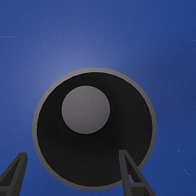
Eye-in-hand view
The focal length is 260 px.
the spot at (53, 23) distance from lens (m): 0.267
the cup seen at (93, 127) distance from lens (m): 0.276
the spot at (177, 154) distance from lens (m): 0.292
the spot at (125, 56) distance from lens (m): 0.277
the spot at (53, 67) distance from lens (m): 0.270
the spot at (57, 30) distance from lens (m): 0.268
